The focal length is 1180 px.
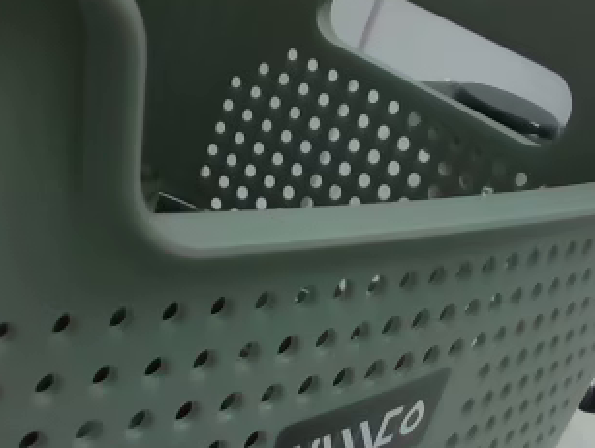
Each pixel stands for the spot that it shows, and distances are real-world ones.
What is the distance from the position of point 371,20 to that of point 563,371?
35.1cm

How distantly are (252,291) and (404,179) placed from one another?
26.1cm

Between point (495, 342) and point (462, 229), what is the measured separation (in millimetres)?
65

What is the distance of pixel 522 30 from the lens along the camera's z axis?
1.345 ft

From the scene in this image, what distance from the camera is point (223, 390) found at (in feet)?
0.656

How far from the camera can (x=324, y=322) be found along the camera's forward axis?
0.212 metres

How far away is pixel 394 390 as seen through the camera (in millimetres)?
245

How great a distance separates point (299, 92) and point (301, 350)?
0.885ft

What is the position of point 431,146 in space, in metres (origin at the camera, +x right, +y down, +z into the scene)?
(0.049, -0.029, 0.441)

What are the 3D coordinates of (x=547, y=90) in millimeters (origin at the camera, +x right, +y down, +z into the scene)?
(182, -97, 873)

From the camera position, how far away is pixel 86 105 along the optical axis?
0.146 metres

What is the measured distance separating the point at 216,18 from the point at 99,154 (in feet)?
1.108

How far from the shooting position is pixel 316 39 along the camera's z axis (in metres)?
0.463

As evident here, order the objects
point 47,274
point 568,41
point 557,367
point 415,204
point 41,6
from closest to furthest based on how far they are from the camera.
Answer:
point 41,6 < point 47,274 < point 415,204 < point 557,367 < point 568,41

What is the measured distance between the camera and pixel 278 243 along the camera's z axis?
0.179 metres

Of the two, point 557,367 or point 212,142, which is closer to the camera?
point 557,367

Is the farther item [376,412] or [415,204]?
[376,412]

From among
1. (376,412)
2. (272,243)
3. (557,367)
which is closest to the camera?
(272,243)

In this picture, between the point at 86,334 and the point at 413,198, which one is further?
the point at 413,198

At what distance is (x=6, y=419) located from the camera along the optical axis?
16.7 cm

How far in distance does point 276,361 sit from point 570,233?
3.89 inches

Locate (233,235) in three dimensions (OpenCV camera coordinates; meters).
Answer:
(-0.009, 0.002, 0.175)

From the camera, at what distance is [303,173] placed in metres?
0.470
